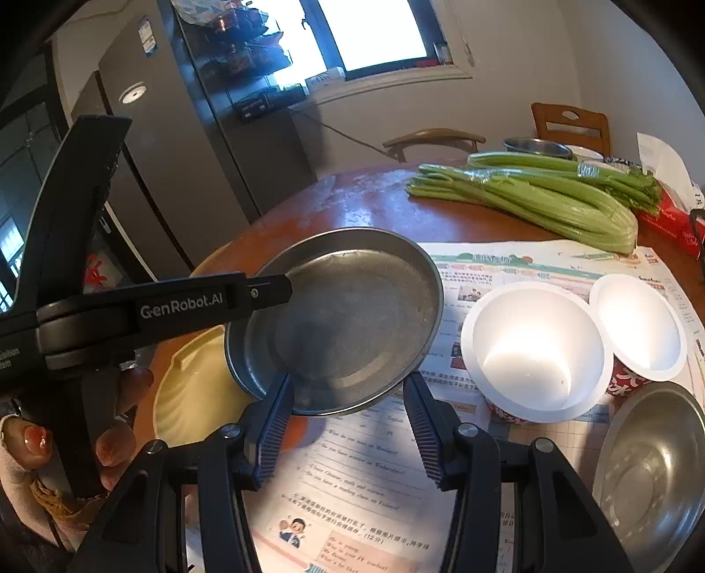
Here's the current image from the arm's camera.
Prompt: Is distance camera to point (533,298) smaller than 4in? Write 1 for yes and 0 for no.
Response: 0

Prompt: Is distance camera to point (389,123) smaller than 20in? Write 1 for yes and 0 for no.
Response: 0

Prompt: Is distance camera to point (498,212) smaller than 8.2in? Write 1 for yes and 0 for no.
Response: 0

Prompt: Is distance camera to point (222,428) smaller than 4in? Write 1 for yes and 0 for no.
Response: 1

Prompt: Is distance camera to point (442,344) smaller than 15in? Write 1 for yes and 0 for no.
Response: 1

